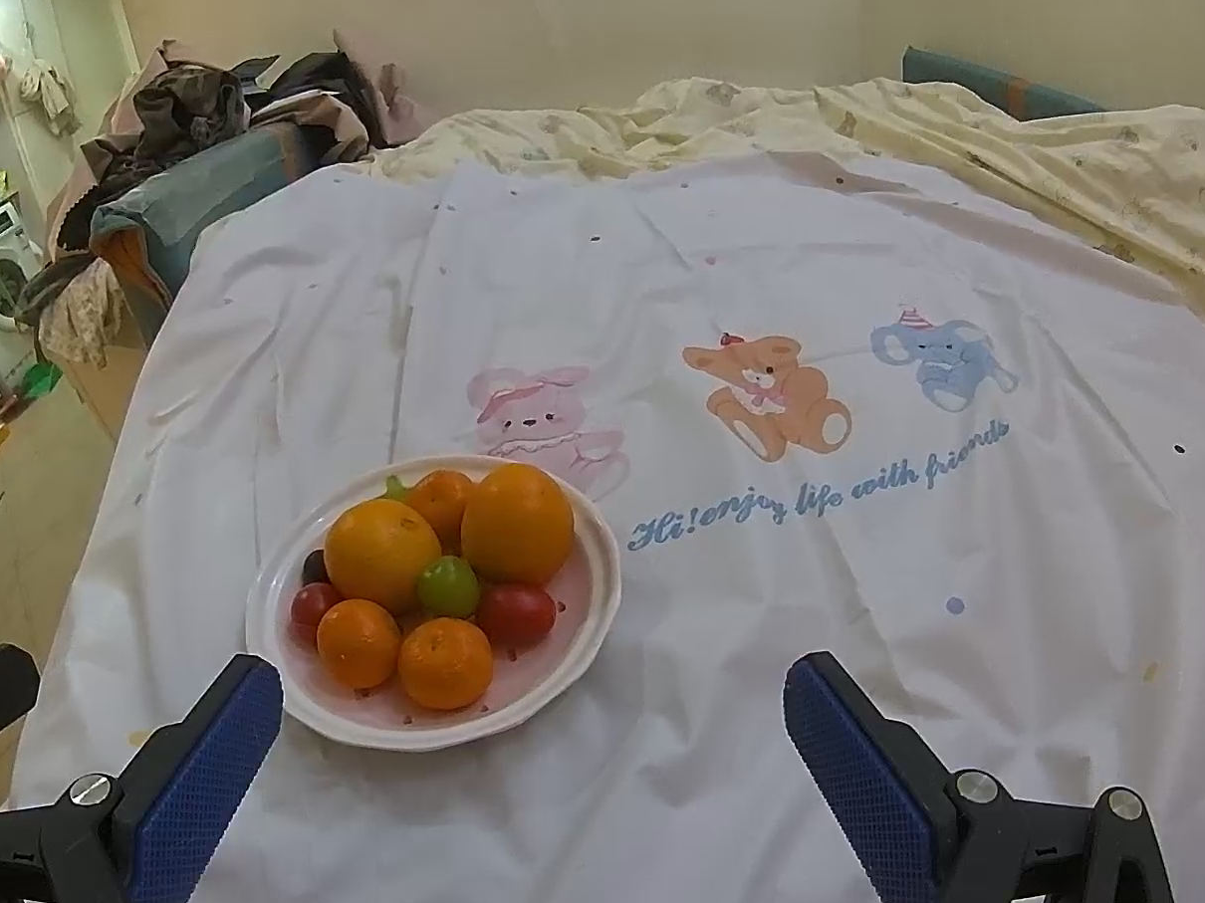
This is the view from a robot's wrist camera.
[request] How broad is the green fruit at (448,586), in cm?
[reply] 3.1
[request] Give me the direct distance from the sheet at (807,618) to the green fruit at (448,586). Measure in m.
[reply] 0.175
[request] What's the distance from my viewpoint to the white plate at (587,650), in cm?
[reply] 26.7
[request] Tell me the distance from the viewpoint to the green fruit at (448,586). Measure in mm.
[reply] 287
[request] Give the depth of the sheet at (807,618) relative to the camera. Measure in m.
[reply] 0.273
